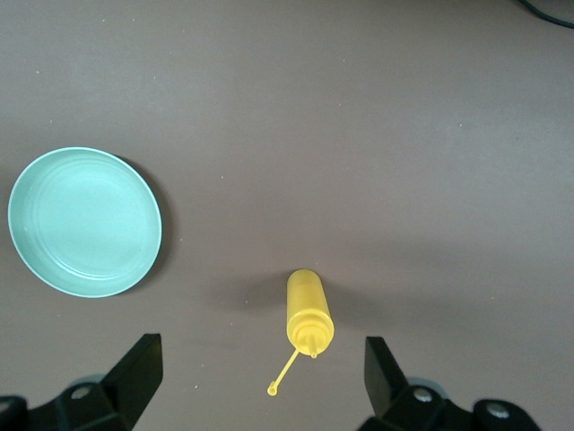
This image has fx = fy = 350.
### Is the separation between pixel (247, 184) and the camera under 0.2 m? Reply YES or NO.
NO.

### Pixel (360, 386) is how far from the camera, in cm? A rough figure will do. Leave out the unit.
51

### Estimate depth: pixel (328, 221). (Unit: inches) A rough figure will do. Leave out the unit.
19

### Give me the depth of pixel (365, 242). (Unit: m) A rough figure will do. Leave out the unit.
0.48

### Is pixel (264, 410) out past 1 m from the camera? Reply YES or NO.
NO.

